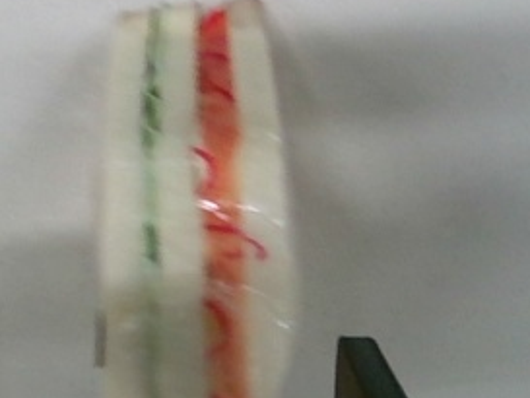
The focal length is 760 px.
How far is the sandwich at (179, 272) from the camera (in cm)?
17.9
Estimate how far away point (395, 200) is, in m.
0.259
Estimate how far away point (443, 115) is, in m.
0.252
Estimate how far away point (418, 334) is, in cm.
27.0
